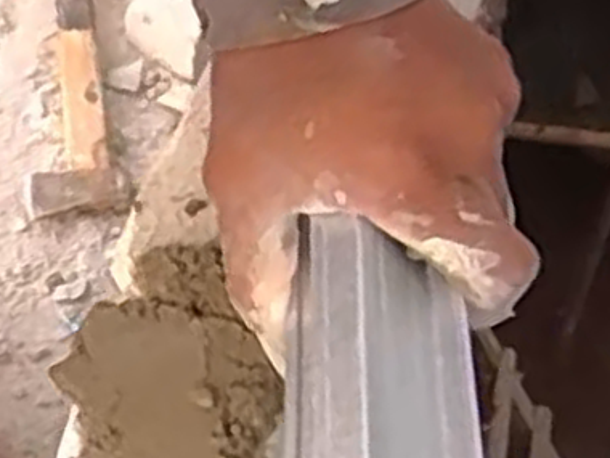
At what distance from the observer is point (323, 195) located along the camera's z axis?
306 mm

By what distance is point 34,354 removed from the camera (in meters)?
0.91

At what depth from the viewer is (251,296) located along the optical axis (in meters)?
0.33

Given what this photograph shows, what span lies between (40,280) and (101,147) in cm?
13.0

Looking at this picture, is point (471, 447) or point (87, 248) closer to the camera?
point (471, 447)

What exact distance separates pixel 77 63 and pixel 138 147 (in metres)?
0.10

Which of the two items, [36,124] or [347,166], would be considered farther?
[36,124]

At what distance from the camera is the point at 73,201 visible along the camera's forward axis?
0.97 metres

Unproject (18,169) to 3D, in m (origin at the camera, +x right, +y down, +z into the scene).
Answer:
(-0.251, -0.052, 1.001)

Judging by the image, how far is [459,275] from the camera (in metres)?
0.30

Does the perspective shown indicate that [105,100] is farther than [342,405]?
Yes

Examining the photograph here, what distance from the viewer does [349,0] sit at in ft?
1.01

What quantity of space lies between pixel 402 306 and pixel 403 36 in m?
0.07

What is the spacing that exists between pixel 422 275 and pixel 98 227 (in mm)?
675

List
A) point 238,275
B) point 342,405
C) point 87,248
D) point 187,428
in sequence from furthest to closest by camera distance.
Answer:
point 87,248, point 187,428, point 238,275, point 342,405

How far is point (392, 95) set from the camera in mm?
301

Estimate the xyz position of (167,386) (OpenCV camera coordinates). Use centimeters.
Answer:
(-4.6, 5.3, 38.9)

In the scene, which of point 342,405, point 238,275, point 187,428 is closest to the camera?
point 342,405

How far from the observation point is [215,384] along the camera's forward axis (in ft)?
1.28

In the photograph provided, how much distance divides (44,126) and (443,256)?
77.6 centimetres

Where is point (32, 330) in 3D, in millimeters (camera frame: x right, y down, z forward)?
(-217, 81, 920)

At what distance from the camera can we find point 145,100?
40.99 inches

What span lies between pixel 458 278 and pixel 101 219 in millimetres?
687
